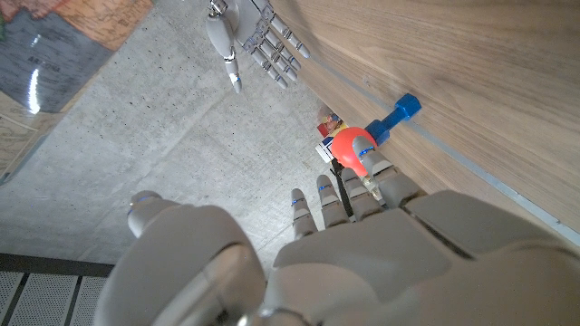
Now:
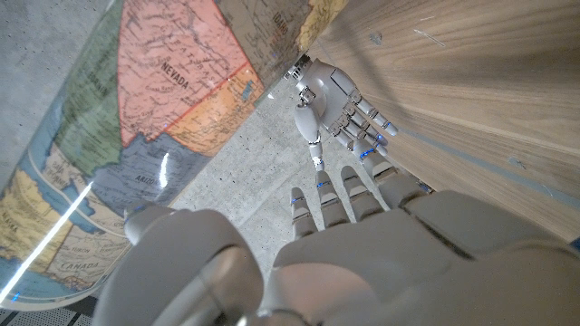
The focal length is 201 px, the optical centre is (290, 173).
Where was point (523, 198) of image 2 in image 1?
[372, 111]
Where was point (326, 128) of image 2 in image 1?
[241, 44]
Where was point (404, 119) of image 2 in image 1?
[311, 46]
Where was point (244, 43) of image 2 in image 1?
out of view
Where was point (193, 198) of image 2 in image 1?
[97, 126]
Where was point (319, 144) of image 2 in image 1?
[234, 61]
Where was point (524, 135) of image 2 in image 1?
[365, 59]
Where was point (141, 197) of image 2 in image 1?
[40, 83]
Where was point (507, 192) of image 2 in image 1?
[366, 107]
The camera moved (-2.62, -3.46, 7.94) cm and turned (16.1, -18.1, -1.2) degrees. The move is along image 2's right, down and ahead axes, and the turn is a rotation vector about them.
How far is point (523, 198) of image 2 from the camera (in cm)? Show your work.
Match in image 1: (372, 111)
Lens distortion: small
Without the rotation = (372, 111) rotated by (-16.1, 18.1, 1.2) degrees = (455, 166)
Disparity in x = 455 − 523 = -68 px
Pixels from centre = 455 − 290 = 165 px
Depth = (focal length × move right − pixels from centre × move ahead) / disparity = (201 × (-2.62) − 165 × 7.94) / (-68) = (-526.62 − 1310.1) / (-68) = -1836.72 / (-68) = 27.0 cm
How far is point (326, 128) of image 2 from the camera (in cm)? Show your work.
Match in image 1: (241, 44)
Lens distortion: small, but non-square pixels can throw off triangulation
Depth by eye ≈ 36.7 cm
